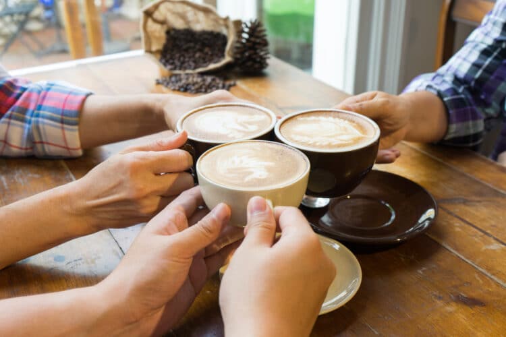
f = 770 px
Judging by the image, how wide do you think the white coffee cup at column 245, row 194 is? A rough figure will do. It measures about 4 inches.
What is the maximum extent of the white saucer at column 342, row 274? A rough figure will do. It's 6 inches long.
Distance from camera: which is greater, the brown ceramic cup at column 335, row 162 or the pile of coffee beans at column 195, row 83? The pile of coffee beans sits farther back.
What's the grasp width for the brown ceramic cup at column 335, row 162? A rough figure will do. About 4 inches, judging by the image.
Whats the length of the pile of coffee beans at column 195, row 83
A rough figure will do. It's 5 inches long.
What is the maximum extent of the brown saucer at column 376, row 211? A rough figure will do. Around 6 inches long.
